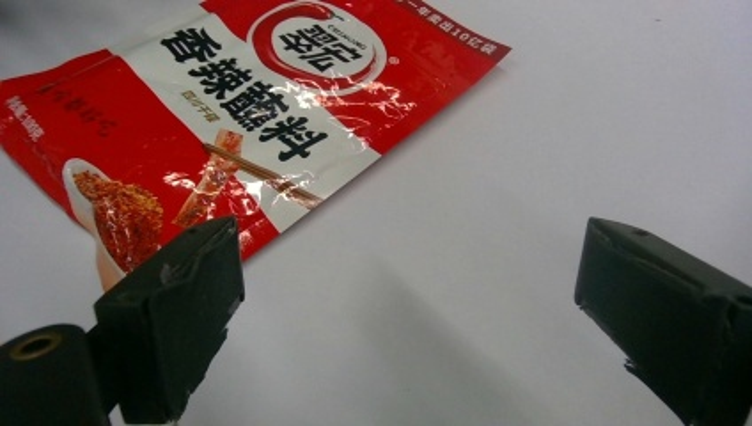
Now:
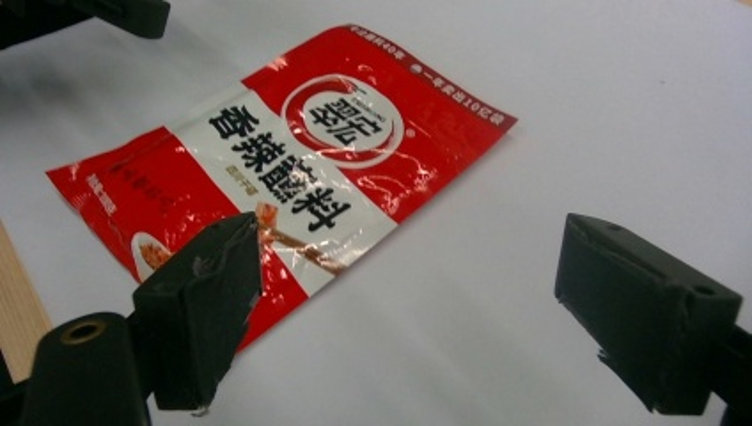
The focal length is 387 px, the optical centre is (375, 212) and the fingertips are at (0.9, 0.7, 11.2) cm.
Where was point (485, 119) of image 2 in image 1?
[475, 49]
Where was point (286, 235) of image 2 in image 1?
[252, 163]
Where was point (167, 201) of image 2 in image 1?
[108, 125]
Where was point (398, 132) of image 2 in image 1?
[380, 59]
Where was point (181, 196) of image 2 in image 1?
[126, 119]
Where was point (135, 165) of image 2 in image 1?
[69, 87]
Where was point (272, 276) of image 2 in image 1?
[235, 208]
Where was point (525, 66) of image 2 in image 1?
out of view
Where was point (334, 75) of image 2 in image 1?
[307, 0]
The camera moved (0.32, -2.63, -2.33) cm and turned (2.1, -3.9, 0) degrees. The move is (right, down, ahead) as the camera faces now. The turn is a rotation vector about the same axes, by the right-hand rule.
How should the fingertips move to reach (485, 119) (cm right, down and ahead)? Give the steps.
Same point in image 1: (475, 49)
Lens distortion: small
Without the rotation = (475, 49) rotated by (-2.1, 3.9, 0) degrees = (502, 62)
Parallax in y = 62 − 119 = -57 px
Pixels from centre = 62 − 212 = -150 px
Depth = (focal length × move down − pixels from centre × move ahead) ÷ parallax = (387 × (-2.63) − (-150) × (-2.33)) ÷ (-57) = (-1017.81 − 349.5) ÷ (-57) = -1367.31 ÷ (-57) = 24.0 cm
Right of the camera = (x − centre x) × depth ÷ focal length = (485 − 375) × 24.0 ÷ 387 = 6.8 cm
Down from the camera = (y − centre y) × depth ÷ focal length = (119 − 212) × 24.0 ÷ 387 = -5.8 cm
From the fingertips = (right, down, depth) − fingertips = (6.8, -5.8, 24.0) − (0.9, 0.7, 11.2) = (5.9, -6.5, 12.8) cm
If I closed now, would that point be between the fingertips? no
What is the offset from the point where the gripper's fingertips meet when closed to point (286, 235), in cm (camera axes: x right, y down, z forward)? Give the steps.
Same point in image 1: (252, 163)
Lens distortion: small
Without the rotation = (252, 163) rotated by (-2.1, 3.9, 0) degrees = (281, 178)
Parallax in y = 178 − 235 = -57 px
Pixels from centre = 178 − 212 = -34 px
Depth = (focal length × move down − pixels from centre × move ahead) ÷ parallax = (387 × (-2.63) − (-34) × (-2.33)) ÷ (-57) = (-1017.81 − 79.22) ÷ (-57) = -1097.03 ÷ (-57) = 19.2 cm
Right of the camera = (x − centre x) × depth ÷ focal length = (286 − 375) × 19.2 ÷ 387 = -4.4 cm
Down from the camera = (y − centre y) × depth ÷ focal length = (235 − 212) × 19.2 ÷ 387 = 1.1 cm
From the fingertips = (right, down, depth) − fingertips = (-4.4, 1.1, 19.2) − (0.9, 0.7, 11.2) = (-5.3, 0.4, 8.0) cm
If I closed now, would that point be between the fingertips? no
